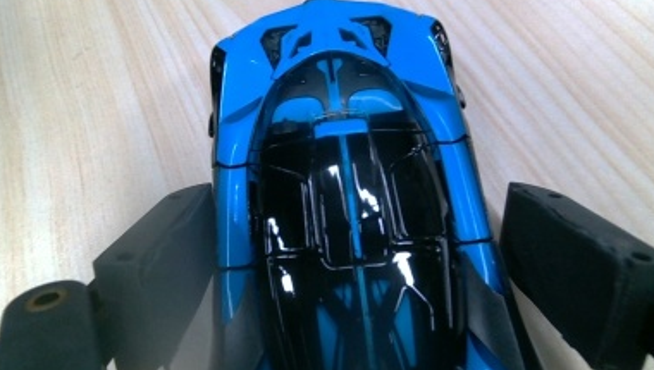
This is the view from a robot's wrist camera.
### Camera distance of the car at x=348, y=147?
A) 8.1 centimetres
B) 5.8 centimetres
A

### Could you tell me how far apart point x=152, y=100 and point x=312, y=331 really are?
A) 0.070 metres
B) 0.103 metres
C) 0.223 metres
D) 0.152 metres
B

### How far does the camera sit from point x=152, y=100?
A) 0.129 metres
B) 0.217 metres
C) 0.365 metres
A

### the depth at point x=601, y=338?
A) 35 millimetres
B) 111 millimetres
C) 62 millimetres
C

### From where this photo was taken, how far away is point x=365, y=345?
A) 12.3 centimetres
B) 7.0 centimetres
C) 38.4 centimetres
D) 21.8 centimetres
B

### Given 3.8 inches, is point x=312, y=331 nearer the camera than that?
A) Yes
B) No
A

